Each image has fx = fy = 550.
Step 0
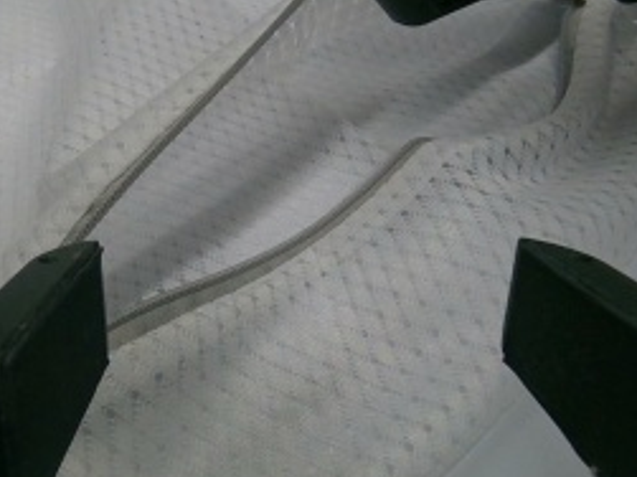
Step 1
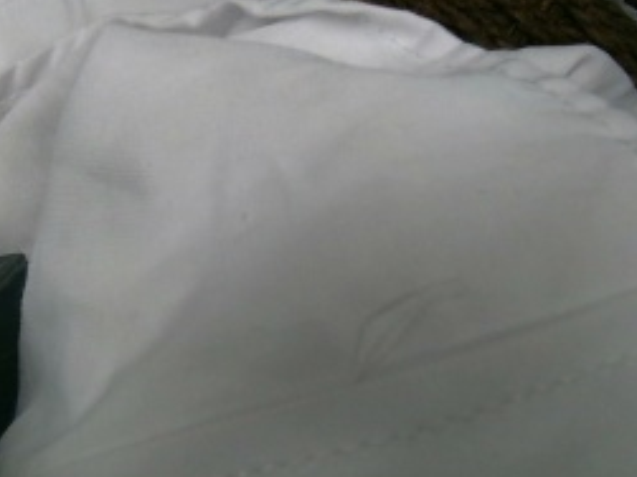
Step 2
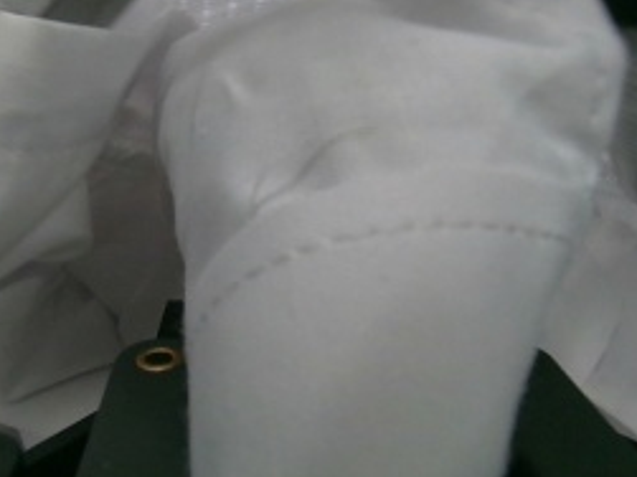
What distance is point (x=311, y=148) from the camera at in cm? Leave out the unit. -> 6.4
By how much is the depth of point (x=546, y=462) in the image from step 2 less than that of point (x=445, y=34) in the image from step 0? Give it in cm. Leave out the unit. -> 15.8
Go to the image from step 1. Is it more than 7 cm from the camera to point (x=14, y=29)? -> Yes
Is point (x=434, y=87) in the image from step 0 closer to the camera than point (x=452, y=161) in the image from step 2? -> No
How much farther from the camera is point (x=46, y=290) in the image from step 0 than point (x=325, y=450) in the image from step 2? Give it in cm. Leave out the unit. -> 2.2
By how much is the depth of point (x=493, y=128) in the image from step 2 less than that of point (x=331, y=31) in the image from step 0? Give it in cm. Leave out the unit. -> 15.7
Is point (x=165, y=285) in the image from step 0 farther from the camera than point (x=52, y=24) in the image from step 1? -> Yes
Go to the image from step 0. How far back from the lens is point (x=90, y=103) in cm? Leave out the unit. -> 17.7
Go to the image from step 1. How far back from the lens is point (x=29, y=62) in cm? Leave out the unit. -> 9.5
